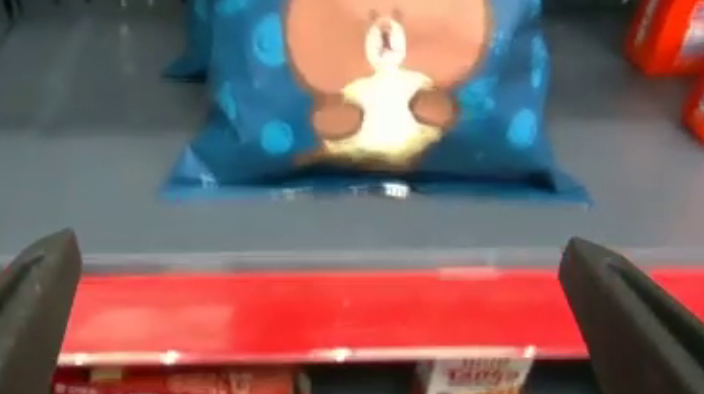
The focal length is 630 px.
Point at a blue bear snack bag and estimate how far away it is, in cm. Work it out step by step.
Pixel: (379, 50)
Opposite edges: (210, 59), (547, 64)
Size in the image = sqrt((547 - 210)^2 + (64 - 59)^2) = 337 px
Actual size: about 15.6 cm
Distance = focal length * actual size / size in the image = 630 * 15.6 / 337 = 29.2 cm
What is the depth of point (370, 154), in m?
0.296
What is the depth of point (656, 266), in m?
0.289
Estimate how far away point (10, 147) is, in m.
0.360
